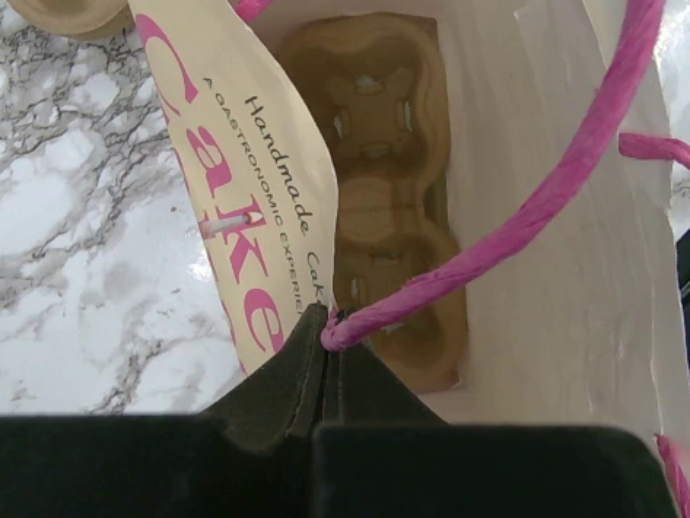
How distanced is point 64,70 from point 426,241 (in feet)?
0.85

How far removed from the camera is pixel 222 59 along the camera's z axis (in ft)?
0.46

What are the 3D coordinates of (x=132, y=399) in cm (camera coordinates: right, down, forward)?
(-15.1, 9.9, 41.0)

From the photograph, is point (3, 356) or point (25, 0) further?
point (3, 356)

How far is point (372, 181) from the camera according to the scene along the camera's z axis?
1.152 ft

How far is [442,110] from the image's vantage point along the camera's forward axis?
33.9 cm

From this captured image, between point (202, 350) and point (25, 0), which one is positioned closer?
point (25, 0)

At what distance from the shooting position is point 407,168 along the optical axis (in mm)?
351

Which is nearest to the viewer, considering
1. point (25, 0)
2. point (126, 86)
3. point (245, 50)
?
point (245, 50)

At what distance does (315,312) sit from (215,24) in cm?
7.3

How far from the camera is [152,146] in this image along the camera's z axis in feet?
1.24

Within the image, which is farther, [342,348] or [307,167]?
[307,167]

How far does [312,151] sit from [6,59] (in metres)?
0.34

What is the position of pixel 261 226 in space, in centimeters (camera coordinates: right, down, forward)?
(-2.2, -0.9, 15.2)

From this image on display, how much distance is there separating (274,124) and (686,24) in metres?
0.35

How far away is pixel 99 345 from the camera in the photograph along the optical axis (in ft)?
1.32

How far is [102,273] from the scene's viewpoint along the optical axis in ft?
1.29

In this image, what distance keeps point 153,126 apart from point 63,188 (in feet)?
0.25

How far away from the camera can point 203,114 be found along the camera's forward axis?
15.3cm

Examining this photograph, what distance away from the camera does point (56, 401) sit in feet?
1.35

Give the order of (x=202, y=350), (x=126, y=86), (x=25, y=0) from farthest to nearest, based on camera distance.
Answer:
1. (x=202, y=350)
2. (x=126, y=86)
3. (x=25, y=0)

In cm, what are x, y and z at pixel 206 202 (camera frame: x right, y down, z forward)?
(-4.1, -1.7, 16.9)

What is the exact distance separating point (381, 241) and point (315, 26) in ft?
0.43
